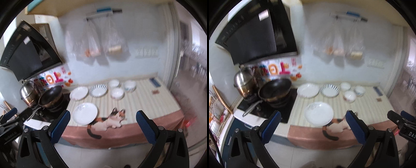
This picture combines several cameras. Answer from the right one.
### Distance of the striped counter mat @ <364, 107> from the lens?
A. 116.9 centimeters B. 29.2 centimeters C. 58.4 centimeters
C

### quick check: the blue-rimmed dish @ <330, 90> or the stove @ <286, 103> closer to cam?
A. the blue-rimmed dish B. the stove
B

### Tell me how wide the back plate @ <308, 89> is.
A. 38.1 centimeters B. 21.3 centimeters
B

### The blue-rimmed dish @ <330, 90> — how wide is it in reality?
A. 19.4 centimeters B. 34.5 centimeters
A

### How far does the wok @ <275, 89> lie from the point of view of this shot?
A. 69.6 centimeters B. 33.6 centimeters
A

